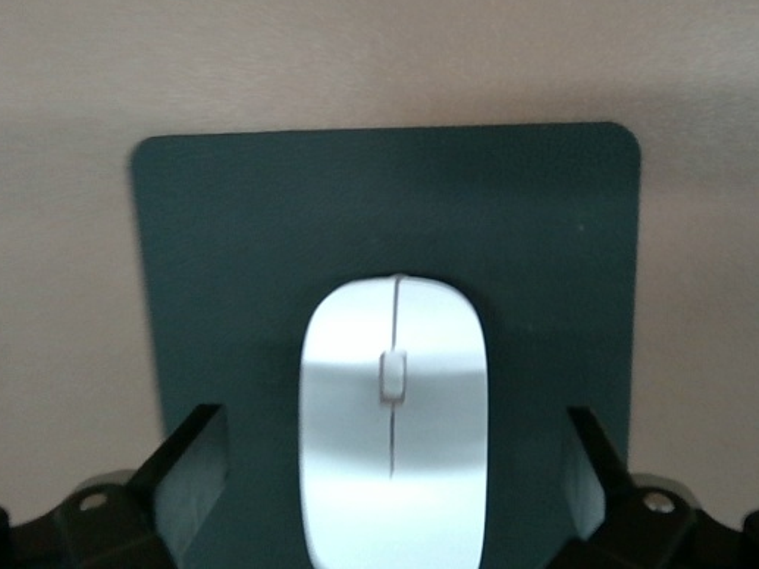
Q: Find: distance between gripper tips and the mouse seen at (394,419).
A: approx. 0.6 centimetres
